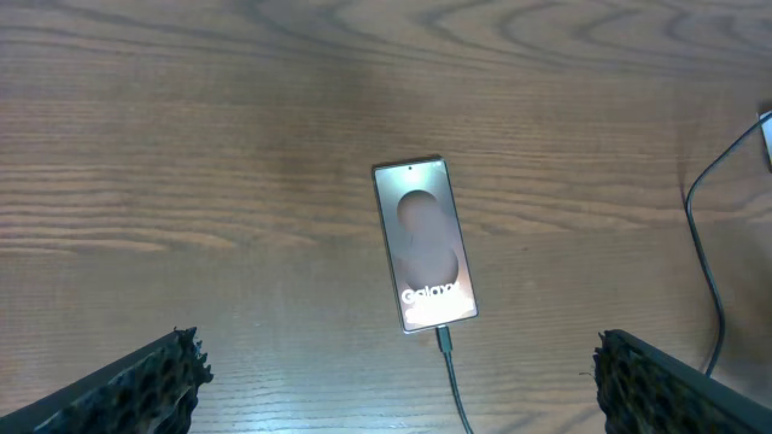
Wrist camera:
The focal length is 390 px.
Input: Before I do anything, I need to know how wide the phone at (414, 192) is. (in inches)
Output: Around 3.0 inches across.
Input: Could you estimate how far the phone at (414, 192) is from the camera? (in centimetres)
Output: I'd estimate 39.1 centimetres.
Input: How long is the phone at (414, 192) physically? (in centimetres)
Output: My estimate is 16.4 centimetres.
